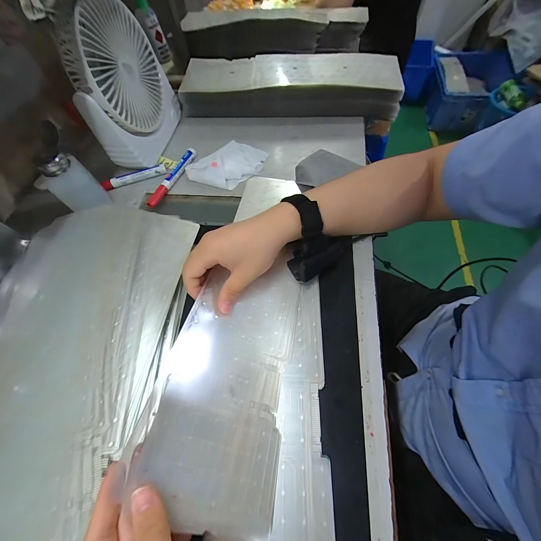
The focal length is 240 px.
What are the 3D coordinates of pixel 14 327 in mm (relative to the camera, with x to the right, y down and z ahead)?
(-289, 64, 265)

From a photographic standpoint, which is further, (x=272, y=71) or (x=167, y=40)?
(x=167, y=40)

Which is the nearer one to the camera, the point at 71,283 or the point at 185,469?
the point at 185,469

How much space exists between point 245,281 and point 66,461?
22.6cm

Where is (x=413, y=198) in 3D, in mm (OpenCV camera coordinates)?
(183, -92, 302)

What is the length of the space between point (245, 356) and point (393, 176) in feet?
0.92

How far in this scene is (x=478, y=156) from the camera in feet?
0.82

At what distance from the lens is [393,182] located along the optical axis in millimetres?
289

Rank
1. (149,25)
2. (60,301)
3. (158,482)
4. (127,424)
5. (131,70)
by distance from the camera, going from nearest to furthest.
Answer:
(158,482)
(127,424)
(60,301)
(131,70)
(149,25)

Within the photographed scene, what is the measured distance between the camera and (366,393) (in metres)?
0.25

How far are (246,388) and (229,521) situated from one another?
0.10 m

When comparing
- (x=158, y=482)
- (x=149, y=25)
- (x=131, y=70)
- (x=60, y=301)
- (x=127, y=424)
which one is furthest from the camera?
(x=149, y=25)

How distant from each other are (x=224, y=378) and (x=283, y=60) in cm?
59.1

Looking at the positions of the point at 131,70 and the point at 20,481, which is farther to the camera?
the point at 131,70

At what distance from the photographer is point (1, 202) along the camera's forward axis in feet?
1.46

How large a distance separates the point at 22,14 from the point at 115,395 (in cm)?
37.2

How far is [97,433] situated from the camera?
216 mm

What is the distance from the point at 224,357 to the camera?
258 mm

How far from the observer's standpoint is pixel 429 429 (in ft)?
1.11

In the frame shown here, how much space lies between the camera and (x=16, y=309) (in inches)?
10.90

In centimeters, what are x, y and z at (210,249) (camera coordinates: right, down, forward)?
(-6.5, -2.3, 25.3)

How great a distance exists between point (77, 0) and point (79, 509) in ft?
1.77

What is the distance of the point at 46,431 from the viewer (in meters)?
0.22
